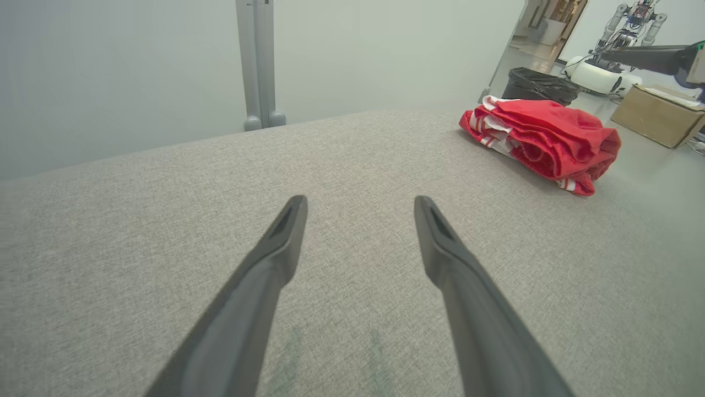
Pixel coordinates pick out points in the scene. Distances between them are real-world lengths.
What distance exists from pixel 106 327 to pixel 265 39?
56.5cm

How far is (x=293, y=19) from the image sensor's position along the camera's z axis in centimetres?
56.1

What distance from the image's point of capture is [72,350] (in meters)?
0.132

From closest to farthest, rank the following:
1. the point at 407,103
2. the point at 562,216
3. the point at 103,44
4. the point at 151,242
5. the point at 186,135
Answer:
the point at 151,242, the point at 562,216, the point at 103,44, the point at 186,135, the point at 407,103

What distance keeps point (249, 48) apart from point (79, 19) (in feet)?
0.867

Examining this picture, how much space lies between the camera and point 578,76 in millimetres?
2473

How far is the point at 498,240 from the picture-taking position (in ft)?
0.808

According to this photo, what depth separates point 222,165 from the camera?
0.899 feet

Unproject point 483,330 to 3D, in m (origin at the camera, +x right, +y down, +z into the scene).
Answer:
(0.030, 0.032, 0.060)

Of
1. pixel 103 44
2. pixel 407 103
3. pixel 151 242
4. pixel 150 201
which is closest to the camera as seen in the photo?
pixel 151 242

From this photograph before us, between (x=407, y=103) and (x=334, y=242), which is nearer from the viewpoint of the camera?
(x=334, y=242)

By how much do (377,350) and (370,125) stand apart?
0.308m

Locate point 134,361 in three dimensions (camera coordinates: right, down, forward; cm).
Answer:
(-11.5, 9.1, 13.4)

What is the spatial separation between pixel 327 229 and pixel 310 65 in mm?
543

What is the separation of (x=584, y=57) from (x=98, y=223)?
3.670 metres

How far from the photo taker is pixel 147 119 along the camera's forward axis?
0.502 metres

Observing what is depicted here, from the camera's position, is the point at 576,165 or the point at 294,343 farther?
the point at 576,165

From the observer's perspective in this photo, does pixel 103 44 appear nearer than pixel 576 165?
No

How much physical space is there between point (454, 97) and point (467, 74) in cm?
9.7

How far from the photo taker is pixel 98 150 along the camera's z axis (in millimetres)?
481

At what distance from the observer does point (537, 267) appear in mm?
231

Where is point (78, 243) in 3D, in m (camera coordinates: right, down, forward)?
(-0.195, 0.039, 0.180)

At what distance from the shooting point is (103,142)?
48.0 cm
